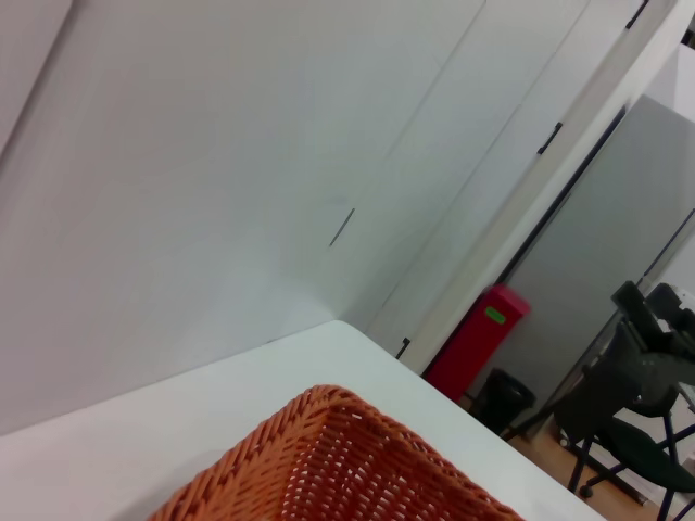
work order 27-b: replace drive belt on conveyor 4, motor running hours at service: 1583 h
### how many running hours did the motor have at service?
1583 h

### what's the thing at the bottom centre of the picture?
it's a woven, wicker-style basket in an orange-red colour.

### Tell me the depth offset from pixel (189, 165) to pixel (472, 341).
6.4 feet farther.

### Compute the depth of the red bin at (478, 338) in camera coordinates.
It's about 7.5 feet away.

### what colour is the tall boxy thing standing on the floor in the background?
it's red, with a small green patch on it.

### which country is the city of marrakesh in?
marrakesh is in morocco.

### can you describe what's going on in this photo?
it's a tilted indoor view of a white tabletop with an orange-red woven basket on it, up against pale panels. off to the right in the background there's a red boxy container, a small black bin and some dark chairs on a brownish floor.

